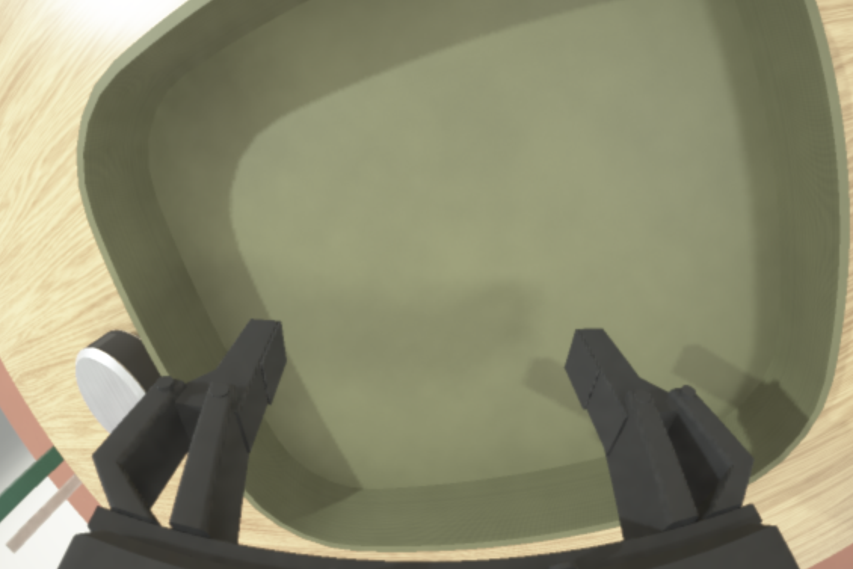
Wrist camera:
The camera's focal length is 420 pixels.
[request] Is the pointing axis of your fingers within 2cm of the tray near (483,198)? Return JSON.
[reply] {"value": false}
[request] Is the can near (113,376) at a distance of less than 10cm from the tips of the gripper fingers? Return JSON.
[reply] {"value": false}
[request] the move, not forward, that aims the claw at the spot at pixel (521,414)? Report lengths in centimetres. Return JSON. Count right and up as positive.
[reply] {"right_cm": 5, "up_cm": -7}
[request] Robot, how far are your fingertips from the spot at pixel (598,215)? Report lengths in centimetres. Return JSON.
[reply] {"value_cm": 9}
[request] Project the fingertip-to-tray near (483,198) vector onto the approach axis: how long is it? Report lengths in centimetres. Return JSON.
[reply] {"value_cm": 6}
